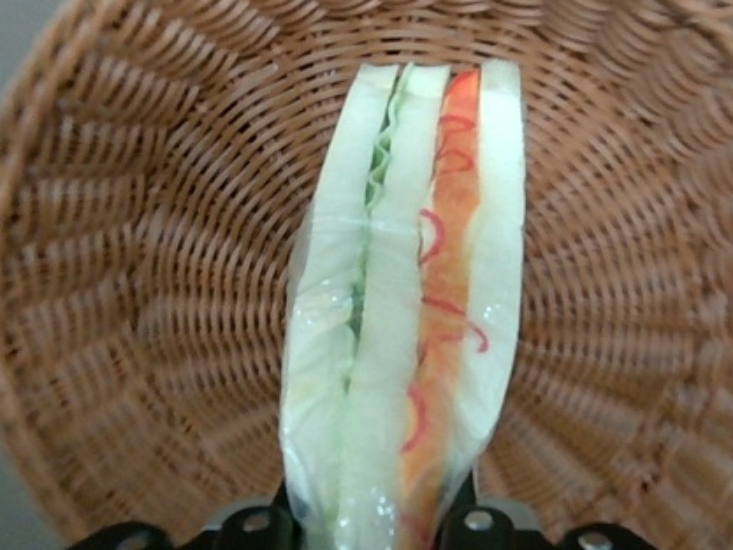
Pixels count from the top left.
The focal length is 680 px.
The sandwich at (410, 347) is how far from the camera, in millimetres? Close to 143 millimetres.
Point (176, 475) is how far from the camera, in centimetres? The camera is 28.4 centimetres from point (176, 475).
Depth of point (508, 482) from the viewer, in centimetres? Close to 27.8 centimetres.
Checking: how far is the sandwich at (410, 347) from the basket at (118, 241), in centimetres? About 16.1 centimetres.
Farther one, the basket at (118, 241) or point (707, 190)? It would be the basket at (118, 241).
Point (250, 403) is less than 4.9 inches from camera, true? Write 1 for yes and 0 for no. 0
